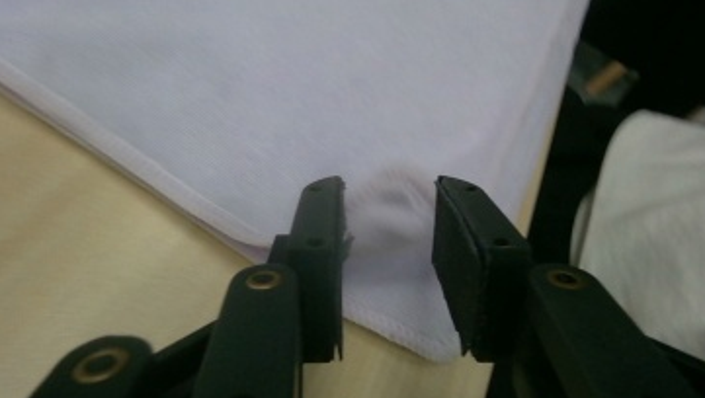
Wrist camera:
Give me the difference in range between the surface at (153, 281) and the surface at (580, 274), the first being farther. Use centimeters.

5 centimeters

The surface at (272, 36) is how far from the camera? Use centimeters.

18 centimeters

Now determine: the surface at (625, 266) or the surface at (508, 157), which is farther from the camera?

The surface at (625, 266)

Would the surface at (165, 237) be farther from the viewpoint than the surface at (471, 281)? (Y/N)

Y

